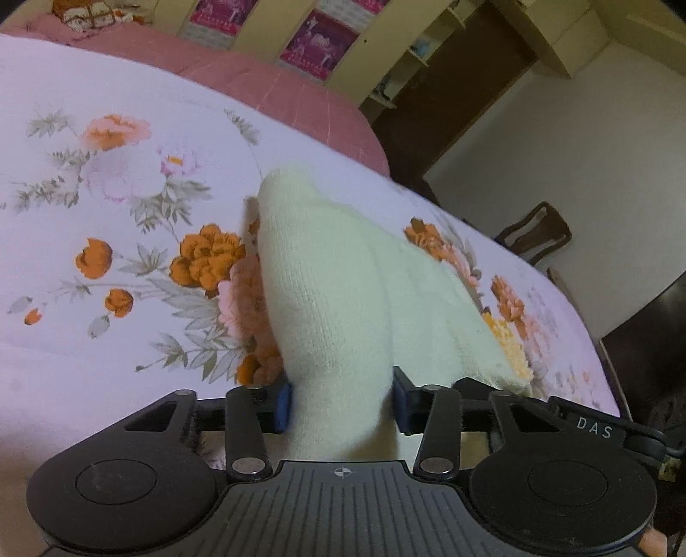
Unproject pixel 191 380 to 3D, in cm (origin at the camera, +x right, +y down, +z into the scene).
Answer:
(-7.3, 4.0, 13.8)

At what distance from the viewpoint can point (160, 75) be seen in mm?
260

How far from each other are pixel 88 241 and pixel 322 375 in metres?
0.150

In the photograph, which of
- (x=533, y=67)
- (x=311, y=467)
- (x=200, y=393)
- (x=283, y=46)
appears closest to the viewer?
(x=311, y=467)

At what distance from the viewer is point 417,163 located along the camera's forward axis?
10.500 ft

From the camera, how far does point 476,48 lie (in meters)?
2.115

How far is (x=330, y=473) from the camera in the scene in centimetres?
6.1

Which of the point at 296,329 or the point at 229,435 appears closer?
the point at 229,435

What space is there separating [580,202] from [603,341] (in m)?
1.114

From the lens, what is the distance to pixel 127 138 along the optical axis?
190mm

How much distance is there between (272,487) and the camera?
0.180ft

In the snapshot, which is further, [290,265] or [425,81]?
[425,81]

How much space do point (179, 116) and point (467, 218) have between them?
2.959 metres

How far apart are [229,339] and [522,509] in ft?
0.509

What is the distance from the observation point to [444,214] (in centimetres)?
48.5

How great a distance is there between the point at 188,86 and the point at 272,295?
0.311m

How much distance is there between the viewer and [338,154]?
392 mm

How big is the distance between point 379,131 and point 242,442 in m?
3.218

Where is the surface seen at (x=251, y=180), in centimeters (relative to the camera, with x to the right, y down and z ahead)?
(-7.8, -9.9, 25.1)

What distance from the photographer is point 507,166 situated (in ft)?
8.171

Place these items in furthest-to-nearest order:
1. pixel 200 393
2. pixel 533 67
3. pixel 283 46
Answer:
pixel 533 67 → pixel 283 46 → pixel 200 393

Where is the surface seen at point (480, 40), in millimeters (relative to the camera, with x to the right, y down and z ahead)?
(1276, -2386, 2034)

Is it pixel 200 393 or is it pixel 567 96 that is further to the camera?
pixel 567 96
